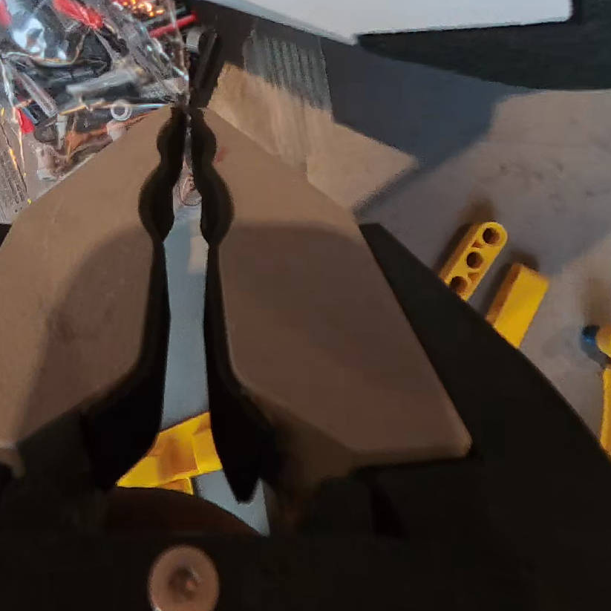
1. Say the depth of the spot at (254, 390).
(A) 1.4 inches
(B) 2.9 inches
(B)
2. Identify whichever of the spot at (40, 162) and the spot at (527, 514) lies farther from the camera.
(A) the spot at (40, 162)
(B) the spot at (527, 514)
(A)
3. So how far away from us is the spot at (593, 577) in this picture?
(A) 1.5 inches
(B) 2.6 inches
(B)
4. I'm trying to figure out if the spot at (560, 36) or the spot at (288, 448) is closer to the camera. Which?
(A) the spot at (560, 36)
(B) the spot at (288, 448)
(B)
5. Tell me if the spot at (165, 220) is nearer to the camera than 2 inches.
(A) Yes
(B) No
(B)
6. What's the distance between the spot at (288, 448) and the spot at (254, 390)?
0.3 inches
